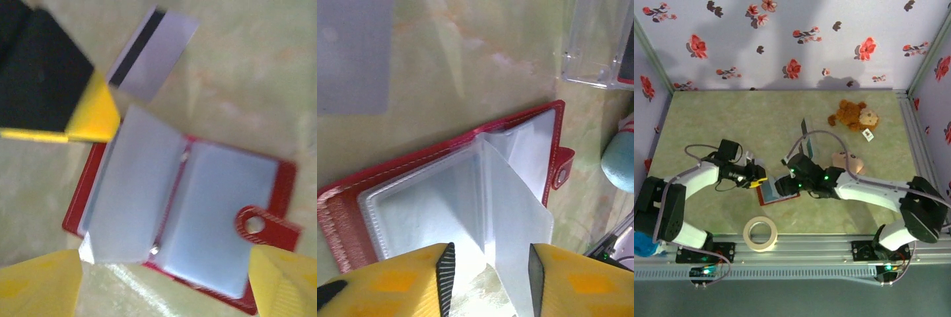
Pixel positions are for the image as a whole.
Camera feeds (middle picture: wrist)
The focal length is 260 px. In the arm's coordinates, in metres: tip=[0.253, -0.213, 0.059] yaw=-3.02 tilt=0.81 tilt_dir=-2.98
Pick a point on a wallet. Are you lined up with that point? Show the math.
Wallet: at (348, 228)
Spot straight below the gripper: (431, 196)
Gap right in the picture ~ -0.035 m
Gap up in the picture ~ 0.000 m
Picture right, in the arm's axes = (cos(yaw), sin(yaw)) = (cos(-3.02), sin(-3.02)) = (-0.993, -0.121)
Picture up, in the arm's axes = (-sin(yaw), cos(yaw)) = (0.121, -0.993)
Move = gap right * picture right + gap up * picture up = -0.035 * (-0.993, -0.121) + 0.000 * (0.121, -0.993) = (0.035, 0.004) m
New position = tip + move = (0.253, -0.213) + (0.035, 0.004) = (0.288, -0.209) m
Length of the move = sqrt(0.035**2 + 0.004**2) = 0.035 m
Lined up (within 0.02 m)? 0.035 >= 0.02, so no
